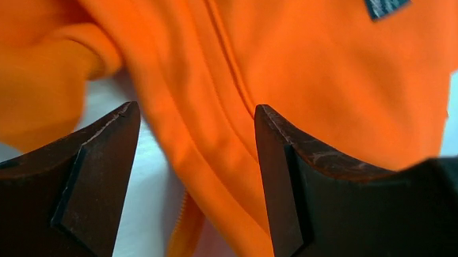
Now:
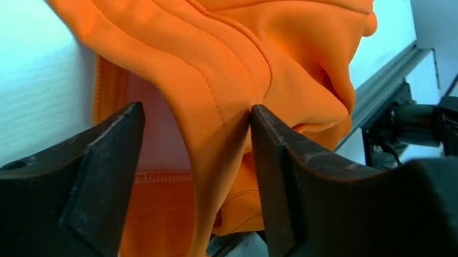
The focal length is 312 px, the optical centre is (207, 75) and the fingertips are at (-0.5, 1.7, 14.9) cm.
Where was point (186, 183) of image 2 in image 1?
out of view
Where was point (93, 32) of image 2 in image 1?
[184, 161]
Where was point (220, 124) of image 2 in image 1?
out of view
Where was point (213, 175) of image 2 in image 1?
out of view
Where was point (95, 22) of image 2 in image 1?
[187, 153]
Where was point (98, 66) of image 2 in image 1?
[184, 201]
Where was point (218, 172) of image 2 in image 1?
out of view
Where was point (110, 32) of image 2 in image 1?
[199, 165]
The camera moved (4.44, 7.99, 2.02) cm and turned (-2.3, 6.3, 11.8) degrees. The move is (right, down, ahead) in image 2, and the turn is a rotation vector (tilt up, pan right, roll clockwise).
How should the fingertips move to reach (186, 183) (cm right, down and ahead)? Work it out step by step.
In image 1: out of view, so can't triangulate
Depth ≈ 18.8 cm
Right of the camera = (x - centre x) · depth / focal length = (186 - 207) · 18.8 / 312 = -1.3 cm
Down from the camera = (y - centre y) · depth / focal length = (183 - 75) · 18.8 / 312 = 6.5 cm
From the fingertips = (right, down, depth) - fingertips = (-1.3, 6.5, 18.8) - (-0.5, 1.7, 14.9) = (-0.8, 4.8, 3.9) cm
Would the fingertips close on that exact spot? no
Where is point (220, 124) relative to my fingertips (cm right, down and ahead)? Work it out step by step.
In image 1: out of view, so can't triangulate
Depth ≈ 14.3 cm
Right of the camera = (x - centre x) · depth / focal length = (220 - 207) · 14.3 / 312 = 0.6 cm
Down from the camera = (y - centre y) · depth / focal length = (124 - 75) · 14.3 / 312 = 2.2 cm
From the fingertips = (right, down, depth) - fingertips = (0.6, 2.2, 14.3) - (-0.5, 1.7, 14.9) = (1.1, 0.5, -0.6) cm
Would the fingertips close on that exact spot? yes
